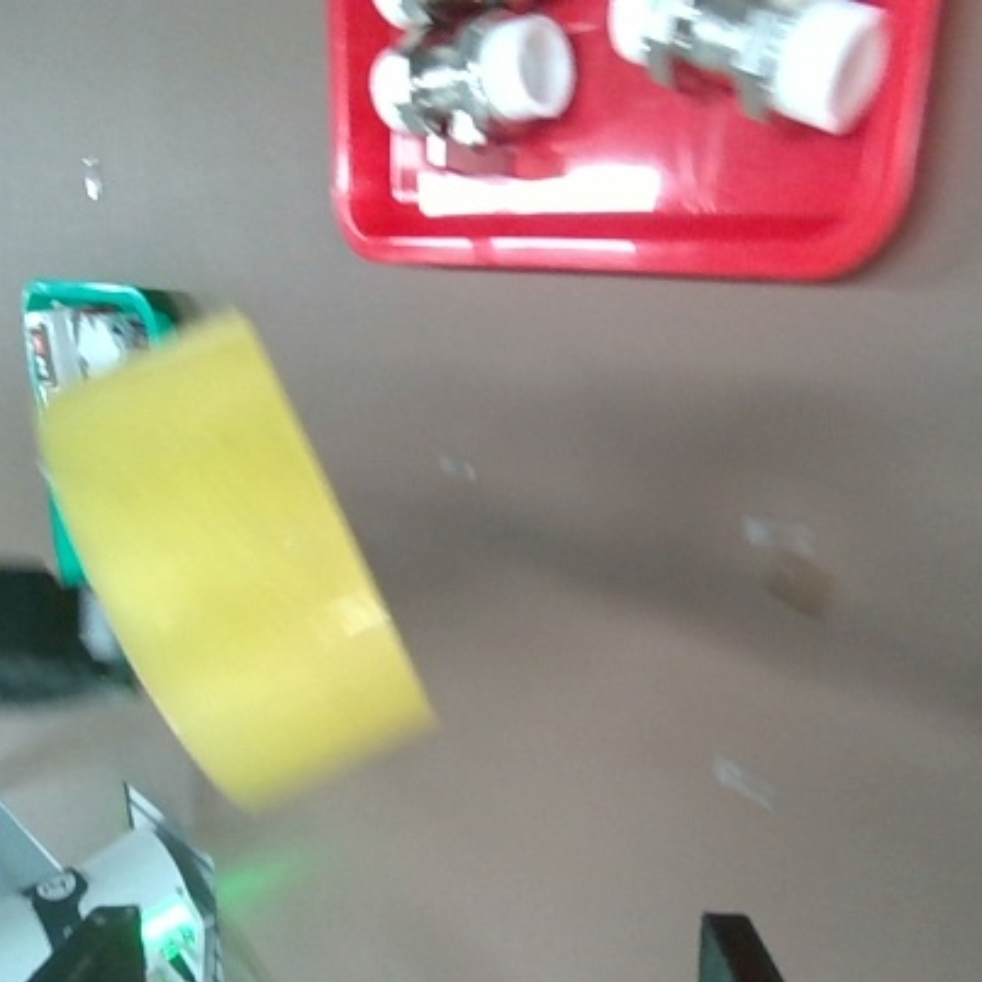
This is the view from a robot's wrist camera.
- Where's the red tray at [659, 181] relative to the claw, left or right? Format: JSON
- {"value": "right"}
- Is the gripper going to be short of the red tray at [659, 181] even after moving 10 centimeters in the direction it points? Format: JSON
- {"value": true}
